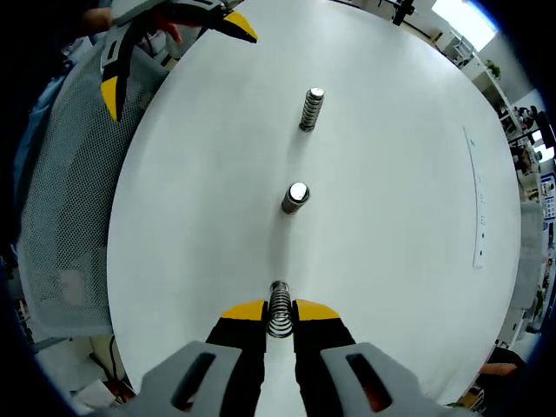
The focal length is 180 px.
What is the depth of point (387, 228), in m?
0.173
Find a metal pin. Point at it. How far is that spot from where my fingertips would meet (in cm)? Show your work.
Where the fingertips would meet: pixel (286, 299), depth ~ 12.5 cm
Metal pin: pixel (298, 193), depth ~ 11.4 cm
Ahead = object depth - fingertip depth = 11.4 - 12.5 = -1.1 cm
Right of the fingertips ~ 0.7 cm
Down from the fingertips ~ -7.6 cm
Total distance = sqrt(ahead**2 + right**2 + down**2) = sqrt((-1.1)**2 + 0.7**2 + (-7.6)**2) = 7.7 cm
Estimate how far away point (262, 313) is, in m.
0.088
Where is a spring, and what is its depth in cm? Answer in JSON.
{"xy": [315, 95], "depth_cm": 12.3}
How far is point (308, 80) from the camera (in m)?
0.189
